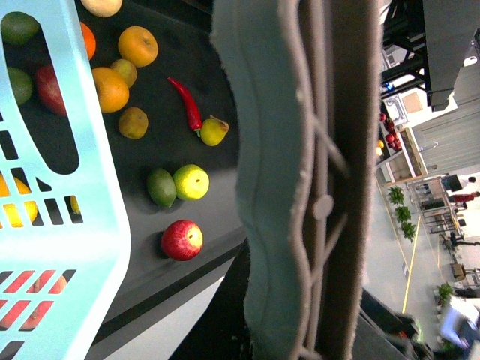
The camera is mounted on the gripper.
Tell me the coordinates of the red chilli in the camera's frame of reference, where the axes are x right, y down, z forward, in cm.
[-11.2, -16.2, 73.0]

